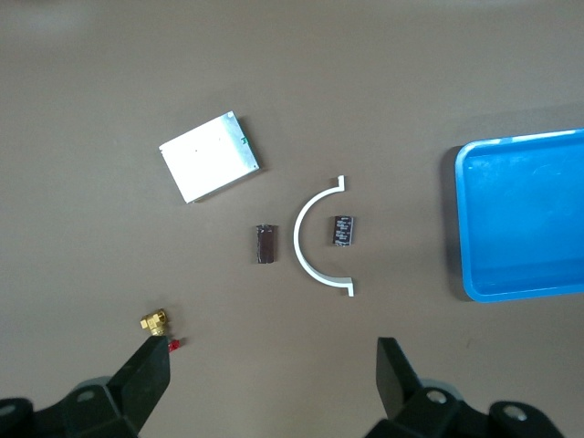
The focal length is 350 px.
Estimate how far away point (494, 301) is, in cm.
57.8
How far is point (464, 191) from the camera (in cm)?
55.7
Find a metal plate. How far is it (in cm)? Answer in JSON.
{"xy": [210, 157], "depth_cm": 55.3}
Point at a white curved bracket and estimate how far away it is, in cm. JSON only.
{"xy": [338, 282], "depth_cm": 58.6}
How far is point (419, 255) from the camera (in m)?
0.602
